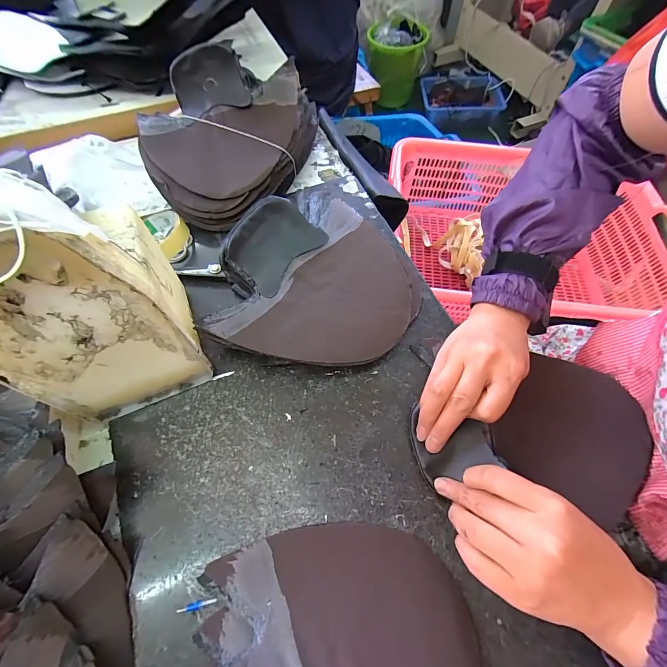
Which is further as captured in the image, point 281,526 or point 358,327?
point 358,327

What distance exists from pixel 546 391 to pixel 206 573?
1.047ft

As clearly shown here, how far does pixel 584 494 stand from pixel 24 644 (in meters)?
0.407

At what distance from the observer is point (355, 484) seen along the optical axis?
280 mm

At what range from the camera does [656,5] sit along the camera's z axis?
4.075 feet

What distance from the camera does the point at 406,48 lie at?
1.660 metres

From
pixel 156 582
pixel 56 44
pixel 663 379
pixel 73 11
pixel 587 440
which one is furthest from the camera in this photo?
pixel 73 11

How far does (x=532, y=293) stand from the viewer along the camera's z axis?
0.295m

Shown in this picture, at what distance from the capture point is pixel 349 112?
3.407ft

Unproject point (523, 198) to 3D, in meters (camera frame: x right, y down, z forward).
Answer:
(0.174, -0.124, 0.309)

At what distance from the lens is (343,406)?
0.310 meters

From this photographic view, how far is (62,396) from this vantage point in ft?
0.861

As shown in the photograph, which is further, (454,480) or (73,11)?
(73,11)

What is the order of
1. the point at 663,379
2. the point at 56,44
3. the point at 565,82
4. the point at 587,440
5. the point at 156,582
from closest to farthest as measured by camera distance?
the point at 663,379 < the point at 156,582 < the point at 587,440 < the point at 56,44 < the point at 565,82

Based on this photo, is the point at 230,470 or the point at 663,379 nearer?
the point at 663,379

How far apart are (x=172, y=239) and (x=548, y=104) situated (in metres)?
1.907

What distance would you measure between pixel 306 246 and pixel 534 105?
195.2 cm

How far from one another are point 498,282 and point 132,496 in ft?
1.193

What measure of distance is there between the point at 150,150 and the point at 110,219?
0.655ft

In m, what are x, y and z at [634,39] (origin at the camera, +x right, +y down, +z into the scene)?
(0.875, -0.853, 0.975)

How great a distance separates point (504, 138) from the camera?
5.867 feet

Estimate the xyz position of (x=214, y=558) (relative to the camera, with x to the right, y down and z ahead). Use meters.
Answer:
(-0.090, 0.170, 0.254)

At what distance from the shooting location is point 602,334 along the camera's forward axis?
0.315 meters
